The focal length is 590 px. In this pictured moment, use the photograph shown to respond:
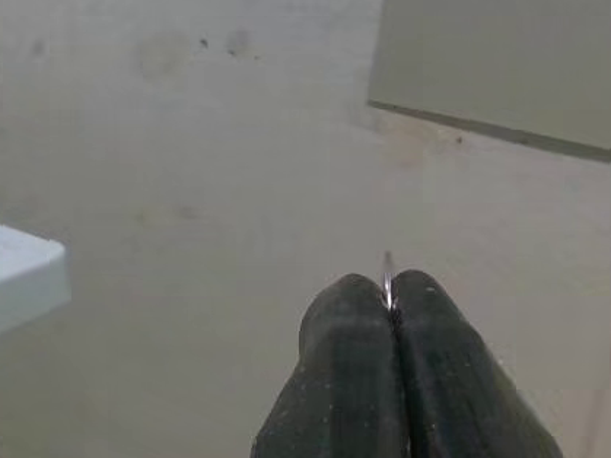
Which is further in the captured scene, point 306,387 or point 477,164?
point 477,164

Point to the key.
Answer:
[388,267]

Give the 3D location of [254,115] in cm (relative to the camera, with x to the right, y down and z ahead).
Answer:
(-5.0, -11.2, 60.1)

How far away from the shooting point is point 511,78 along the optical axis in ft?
1.54

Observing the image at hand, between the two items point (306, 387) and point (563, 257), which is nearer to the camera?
point (306, 387)

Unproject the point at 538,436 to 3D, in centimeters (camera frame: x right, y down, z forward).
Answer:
(2.5, 2.3, 6.2)

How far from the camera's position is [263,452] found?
62 millimetres

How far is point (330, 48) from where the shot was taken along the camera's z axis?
54.3 centimetres

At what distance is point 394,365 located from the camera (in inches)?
2.75

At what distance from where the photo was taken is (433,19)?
488 millimetres

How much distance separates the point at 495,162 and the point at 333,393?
46.6 centimetres

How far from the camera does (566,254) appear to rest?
487 millimetres

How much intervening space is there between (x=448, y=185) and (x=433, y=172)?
0.02 metres

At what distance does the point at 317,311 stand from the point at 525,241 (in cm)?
45.4

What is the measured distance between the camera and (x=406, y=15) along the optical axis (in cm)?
50.0

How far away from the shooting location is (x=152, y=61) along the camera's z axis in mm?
648

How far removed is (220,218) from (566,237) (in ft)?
1.16

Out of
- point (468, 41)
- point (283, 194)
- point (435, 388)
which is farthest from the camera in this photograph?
point (283, 194)
